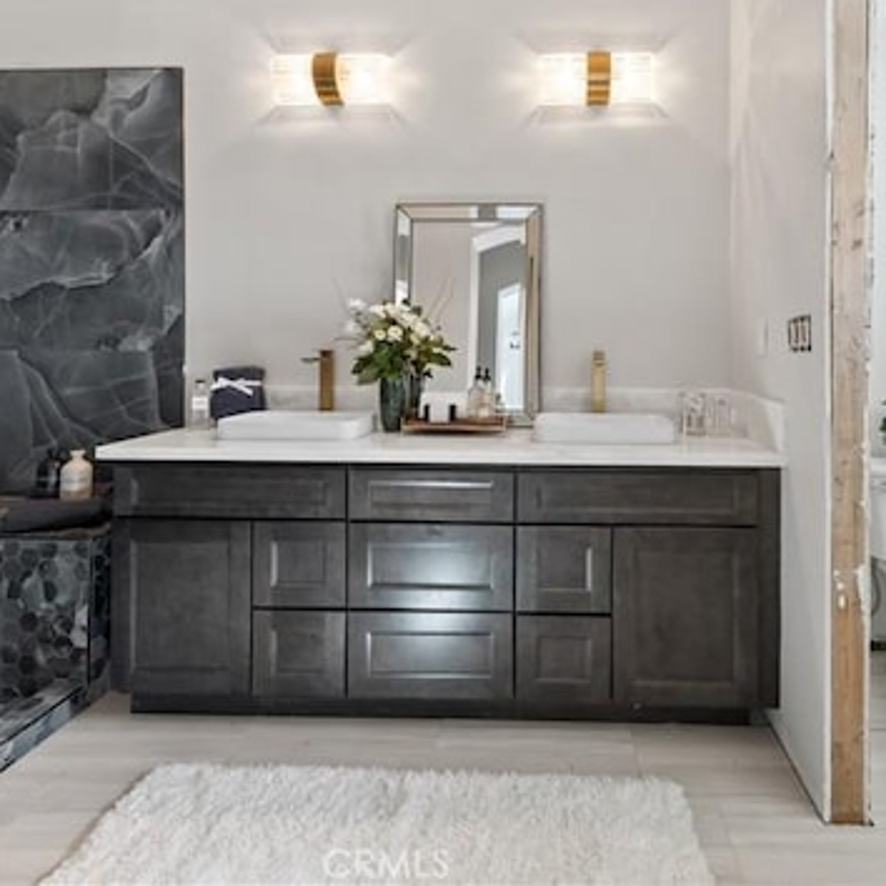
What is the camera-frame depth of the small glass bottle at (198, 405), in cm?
284.6
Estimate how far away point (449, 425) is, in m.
2.61
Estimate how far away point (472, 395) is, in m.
2.70
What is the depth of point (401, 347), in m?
2.65
